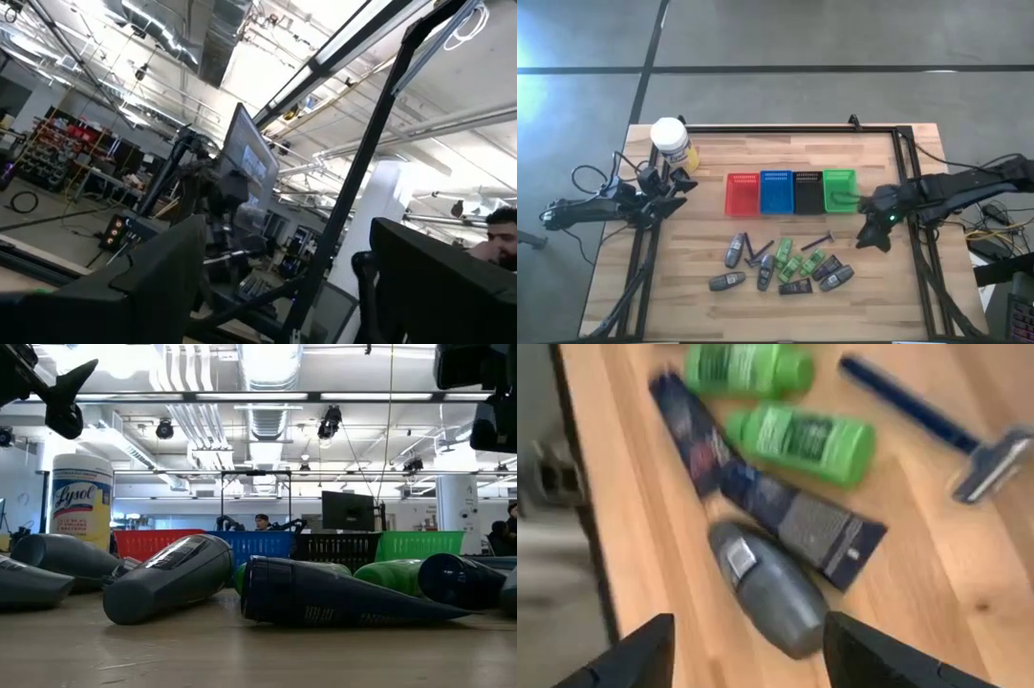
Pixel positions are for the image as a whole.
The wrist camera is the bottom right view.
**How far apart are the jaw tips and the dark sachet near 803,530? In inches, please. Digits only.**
5.8

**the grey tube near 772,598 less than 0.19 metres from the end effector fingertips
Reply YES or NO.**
YES

